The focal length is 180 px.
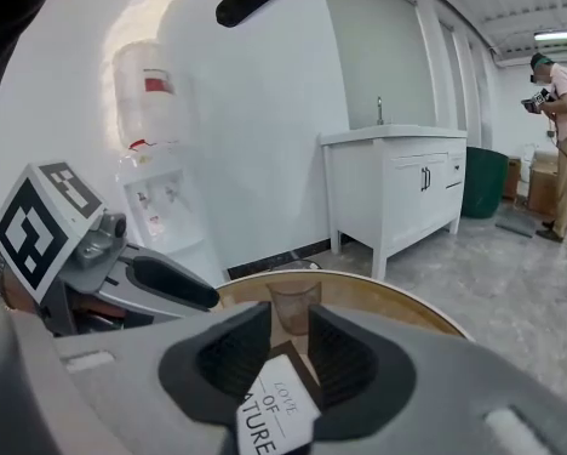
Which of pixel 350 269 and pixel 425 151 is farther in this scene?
pixel 350 269

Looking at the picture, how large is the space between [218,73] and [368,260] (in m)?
1.45

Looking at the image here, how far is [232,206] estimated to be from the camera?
1036mm

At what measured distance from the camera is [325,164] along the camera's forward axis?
107.6cm

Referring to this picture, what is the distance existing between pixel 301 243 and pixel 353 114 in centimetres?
106.6

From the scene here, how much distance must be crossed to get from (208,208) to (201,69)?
0.77 meters

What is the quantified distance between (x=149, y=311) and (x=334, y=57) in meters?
1.46

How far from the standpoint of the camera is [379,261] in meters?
0.89

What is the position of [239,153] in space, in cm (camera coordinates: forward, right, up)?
(94.3, -24.5, 40.5)

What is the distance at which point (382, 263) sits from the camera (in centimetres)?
90.3

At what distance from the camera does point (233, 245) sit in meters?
1.12

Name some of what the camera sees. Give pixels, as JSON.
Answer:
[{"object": "clear plastic cup", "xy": [295, 299]}]

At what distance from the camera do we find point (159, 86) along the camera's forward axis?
0.53 m

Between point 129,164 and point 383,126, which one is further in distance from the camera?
point 383,126

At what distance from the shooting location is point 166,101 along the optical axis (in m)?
0.58

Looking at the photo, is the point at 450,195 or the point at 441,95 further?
the point at 441,95

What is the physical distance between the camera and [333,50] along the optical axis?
866mm

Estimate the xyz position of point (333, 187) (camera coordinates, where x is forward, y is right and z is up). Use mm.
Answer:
(1108, 317, 250)
